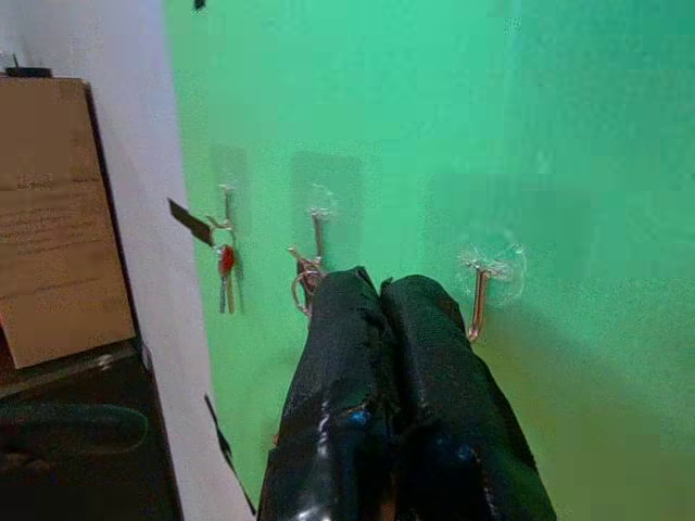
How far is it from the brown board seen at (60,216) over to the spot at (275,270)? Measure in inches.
The distance is about 21.7 inches.
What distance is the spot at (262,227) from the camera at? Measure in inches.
Maybe 9.6 inches.
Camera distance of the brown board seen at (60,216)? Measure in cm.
63.6 centimetres or so.
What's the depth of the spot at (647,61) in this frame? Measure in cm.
8.7 centimetres from the camera.
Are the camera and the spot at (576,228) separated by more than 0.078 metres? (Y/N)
Y
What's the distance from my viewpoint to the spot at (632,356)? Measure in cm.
Roughly 10.1 centimetres.
